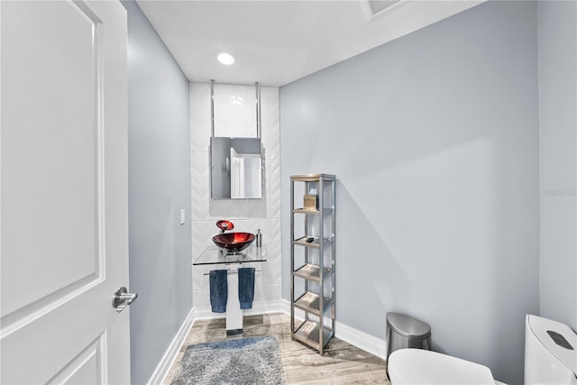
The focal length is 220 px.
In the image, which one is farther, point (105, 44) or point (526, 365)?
point (526, 365)

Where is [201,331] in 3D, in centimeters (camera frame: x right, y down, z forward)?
(-80, 128, 204)

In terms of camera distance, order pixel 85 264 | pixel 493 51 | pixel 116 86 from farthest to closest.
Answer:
1. pixel 493 51
2. pixel 116 86
3. pixel 85 264

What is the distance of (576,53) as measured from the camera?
103cm

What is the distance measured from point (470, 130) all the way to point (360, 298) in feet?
4.68

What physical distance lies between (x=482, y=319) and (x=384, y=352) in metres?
0.72

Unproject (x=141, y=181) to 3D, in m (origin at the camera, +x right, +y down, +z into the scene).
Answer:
(-0.86, -0.06, 1.31)

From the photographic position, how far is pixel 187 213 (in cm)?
212

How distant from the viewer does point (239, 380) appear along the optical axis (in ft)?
4.88

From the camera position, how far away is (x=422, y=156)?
59.6 inches

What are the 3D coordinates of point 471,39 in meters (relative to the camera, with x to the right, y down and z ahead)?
(1.11, -0.93, 1.35)

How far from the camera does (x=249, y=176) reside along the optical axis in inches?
89.8

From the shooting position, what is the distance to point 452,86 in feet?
4.62

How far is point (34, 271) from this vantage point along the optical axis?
20.0 inches

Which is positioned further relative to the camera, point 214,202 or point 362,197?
point 214,202

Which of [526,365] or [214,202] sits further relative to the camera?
[214,202]

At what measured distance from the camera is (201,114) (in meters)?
2.22

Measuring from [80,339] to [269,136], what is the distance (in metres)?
2.01

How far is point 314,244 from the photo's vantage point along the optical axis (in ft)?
5.85

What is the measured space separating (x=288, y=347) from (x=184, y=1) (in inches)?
98.4

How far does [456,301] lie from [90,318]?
72.2 inches

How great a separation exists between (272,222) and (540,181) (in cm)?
195

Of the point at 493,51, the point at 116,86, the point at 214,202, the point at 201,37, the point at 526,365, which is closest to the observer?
the point at 116,86
